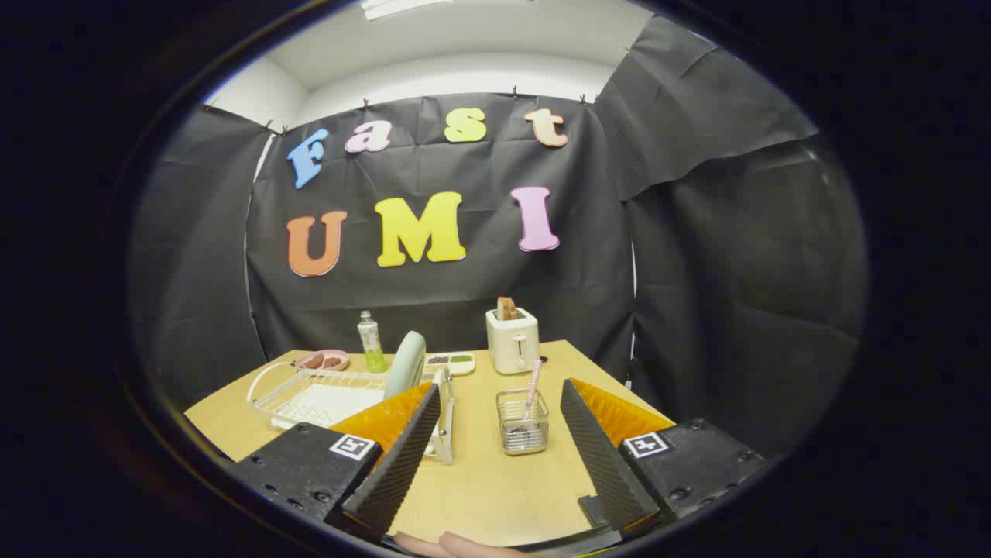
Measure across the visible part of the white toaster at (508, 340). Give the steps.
Real size ≈ 12.6 cm
Edges: (488, 342), (537, 339)
Apparent size = √((537 - 488)² + (342 - 339)²) = 49 px
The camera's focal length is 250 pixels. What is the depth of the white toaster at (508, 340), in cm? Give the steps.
Distance = focal length · real size / apparent size = 250 · 12.6 / 49 = 64.3 cm
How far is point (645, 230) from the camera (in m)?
0.863
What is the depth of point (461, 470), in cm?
26.4
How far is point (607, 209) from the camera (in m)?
0.975
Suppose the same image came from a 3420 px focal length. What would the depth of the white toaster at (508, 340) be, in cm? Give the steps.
Distance = focal length · real size / apparent size = 3420 · 12.6 / 49 = 879.4 cm
